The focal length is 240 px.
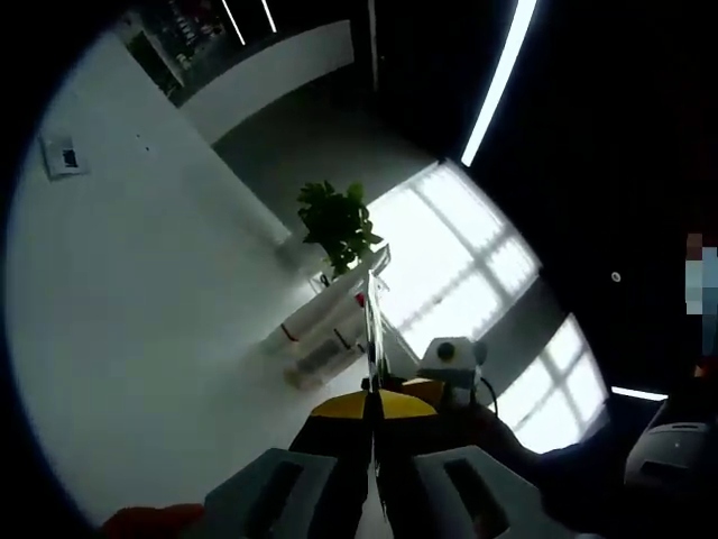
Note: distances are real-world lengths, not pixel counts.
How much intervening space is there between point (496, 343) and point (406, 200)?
1.734 meters

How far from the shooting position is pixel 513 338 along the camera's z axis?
81.06 inches

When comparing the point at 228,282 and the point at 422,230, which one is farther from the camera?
the point at 422,230

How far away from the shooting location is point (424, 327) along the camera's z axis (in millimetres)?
2185

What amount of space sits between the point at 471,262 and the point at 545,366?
1.471 metres

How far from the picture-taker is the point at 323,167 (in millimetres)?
2397

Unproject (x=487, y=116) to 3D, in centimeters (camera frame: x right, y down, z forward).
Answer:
(93.8, -133.5, 138.5)

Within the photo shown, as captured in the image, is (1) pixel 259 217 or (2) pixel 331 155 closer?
(1) pixel 259 217

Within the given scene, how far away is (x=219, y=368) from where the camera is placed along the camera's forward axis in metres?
0.159

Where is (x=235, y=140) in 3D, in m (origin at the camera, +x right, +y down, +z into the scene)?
(-1.878, -1.971, 2.470)

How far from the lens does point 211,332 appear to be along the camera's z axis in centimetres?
18.0

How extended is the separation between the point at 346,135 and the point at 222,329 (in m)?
2.929

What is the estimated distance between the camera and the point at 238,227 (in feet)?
1.582

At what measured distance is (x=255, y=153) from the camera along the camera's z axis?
2470 millimetres

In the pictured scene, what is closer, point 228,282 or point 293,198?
point 228,282

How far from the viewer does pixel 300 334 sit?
0.265 metres

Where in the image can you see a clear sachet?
[375,326]

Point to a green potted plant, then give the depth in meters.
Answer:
[337, 222], 0.768 meters

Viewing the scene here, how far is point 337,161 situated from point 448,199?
1306 mm
